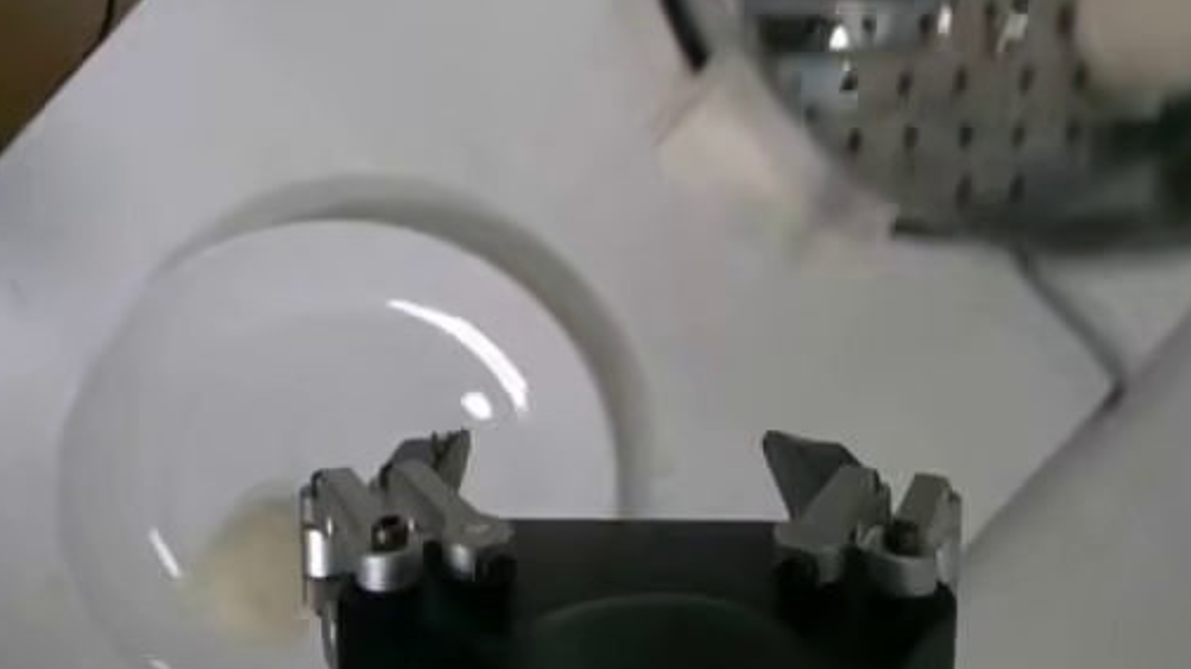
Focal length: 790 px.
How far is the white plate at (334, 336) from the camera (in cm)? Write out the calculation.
Real size ≈ 30.7 cm
Opposite edges: (79, 584), (538, 301)
Apparent size = sqrt((538 - 79)^2 + (584 - 301)^2) = 539 px
Distance from the camera = focal length * real size / apparent size = 790 * 30.7 / 539 = 45.0 cm
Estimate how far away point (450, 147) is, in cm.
45.2
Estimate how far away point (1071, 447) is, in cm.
52.3
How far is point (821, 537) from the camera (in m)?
0.151
